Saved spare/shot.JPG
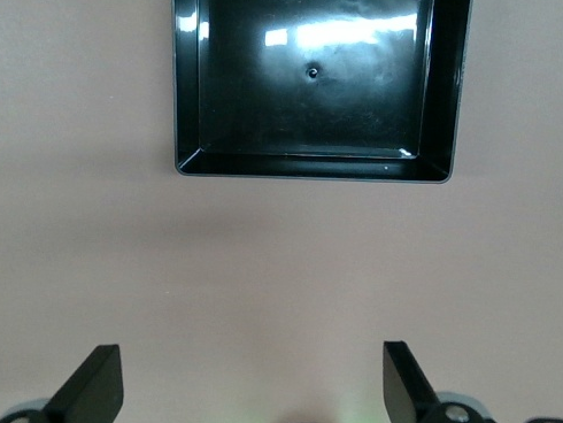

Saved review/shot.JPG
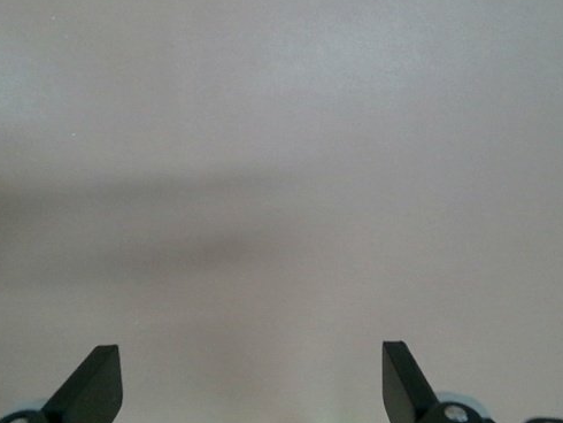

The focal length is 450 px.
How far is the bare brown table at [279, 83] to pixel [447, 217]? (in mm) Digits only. 303
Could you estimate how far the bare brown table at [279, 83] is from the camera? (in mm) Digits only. 591
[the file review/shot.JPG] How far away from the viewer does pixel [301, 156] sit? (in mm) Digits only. 615
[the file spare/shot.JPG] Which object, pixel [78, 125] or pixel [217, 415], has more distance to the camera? pixel [217, 415]
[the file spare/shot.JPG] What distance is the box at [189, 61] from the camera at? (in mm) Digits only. 534
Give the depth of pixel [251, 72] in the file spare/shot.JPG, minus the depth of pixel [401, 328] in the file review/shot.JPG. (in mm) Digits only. -101
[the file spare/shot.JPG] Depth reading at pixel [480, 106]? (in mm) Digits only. 583
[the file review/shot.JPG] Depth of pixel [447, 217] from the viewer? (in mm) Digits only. 634
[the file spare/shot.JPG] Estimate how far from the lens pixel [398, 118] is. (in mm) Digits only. 590
